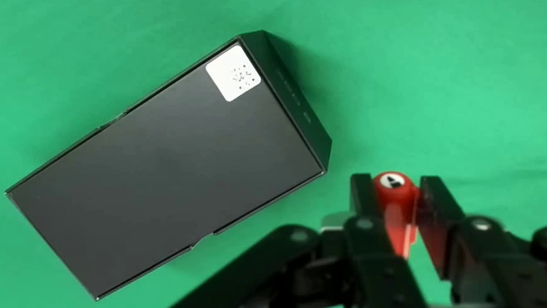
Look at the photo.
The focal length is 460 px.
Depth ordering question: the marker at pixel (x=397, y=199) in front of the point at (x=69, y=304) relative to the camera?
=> Yes.
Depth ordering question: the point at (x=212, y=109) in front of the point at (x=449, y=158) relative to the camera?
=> Yes.
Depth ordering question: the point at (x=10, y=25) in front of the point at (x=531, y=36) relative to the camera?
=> No.
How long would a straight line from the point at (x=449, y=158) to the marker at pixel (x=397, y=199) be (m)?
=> 0.211 metres.
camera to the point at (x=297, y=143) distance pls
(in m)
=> 0.284 metres.
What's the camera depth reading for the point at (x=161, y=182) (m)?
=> 0.308 metres.
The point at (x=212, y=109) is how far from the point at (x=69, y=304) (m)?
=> 0.279 metres.
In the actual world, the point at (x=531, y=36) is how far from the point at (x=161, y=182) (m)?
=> 0.278 metres.
